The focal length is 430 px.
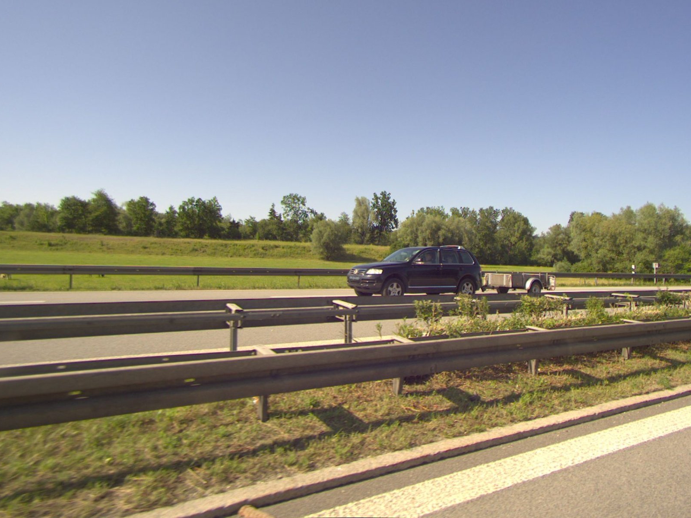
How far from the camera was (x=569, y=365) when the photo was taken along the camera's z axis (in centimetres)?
534

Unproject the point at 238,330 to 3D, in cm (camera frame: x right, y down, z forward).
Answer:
(-167, 109, 672)

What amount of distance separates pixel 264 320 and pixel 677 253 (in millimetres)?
96540

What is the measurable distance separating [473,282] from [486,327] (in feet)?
30.1

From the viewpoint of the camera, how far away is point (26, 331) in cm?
388

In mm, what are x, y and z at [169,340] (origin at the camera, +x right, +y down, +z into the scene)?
(-2459, 1102, 6014)

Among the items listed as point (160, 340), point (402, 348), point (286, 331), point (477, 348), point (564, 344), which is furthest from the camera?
point (286, 331)

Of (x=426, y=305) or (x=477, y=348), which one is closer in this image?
(x=477, y=348)

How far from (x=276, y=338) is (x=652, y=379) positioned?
191 inches

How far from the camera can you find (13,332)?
152 inches

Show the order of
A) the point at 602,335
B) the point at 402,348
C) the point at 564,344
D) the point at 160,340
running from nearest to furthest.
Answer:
1. the point at 402,348
2. the point at 564,344
3. the point at 602,335
4. the point at 160,340

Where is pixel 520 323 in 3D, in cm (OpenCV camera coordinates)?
(212, 75, 509)

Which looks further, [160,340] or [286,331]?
[286,331]

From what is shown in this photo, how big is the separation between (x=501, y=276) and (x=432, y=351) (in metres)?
11.5

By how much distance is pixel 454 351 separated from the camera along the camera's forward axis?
4037 millimetres

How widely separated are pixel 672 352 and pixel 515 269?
10.8 metres

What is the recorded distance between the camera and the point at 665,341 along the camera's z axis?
6.92 m

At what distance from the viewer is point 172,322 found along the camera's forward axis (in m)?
4.46

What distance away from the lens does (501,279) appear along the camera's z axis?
1459 centimetres

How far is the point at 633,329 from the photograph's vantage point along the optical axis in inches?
221

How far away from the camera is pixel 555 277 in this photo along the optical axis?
16128 mm

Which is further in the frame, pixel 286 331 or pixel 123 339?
pixel 286 331

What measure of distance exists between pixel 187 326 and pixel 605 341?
16.2ft
